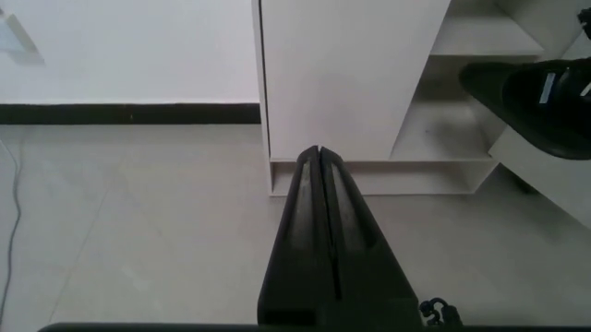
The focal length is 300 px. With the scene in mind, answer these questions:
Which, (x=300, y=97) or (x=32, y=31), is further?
(x=32, y=31)

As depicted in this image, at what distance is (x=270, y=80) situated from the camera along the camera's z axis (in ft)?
1.292

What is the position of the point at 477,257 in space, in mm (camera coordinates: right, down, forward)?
(347, 165, 559)

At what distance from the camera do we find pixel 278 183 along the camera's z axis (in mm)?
608

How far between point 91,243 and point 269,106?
1.365 ft

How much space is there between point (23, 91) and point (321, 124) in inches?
25.46

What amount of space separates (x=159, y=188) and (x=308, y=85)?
39.1 centimetres

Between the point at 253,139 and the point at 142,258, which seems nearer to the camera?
the point at 142,258

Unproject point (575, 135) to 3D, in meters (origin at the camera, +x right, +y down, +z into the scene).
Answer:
(0.258, -0.032, 0.270)

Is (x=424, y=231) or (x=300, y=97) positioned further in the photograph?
(x=424, y=231)

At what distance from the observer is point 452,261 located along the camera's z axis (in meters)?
0.554

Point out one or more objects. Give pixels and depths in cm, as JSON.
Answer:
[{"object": "black slippers", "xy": [545, 97], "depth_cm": 28.9}]

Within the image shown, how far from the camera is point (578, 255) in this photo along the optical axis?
0.569 metres

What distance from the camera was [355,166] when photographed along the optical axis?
65.9 cm

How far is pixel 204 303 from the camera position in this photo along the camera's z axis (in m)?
0.487

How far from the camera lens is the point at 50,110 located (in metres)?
0.659

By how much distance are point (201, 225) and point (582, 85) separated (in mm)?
560

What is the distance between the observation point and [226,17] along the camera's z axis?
1.770 ft
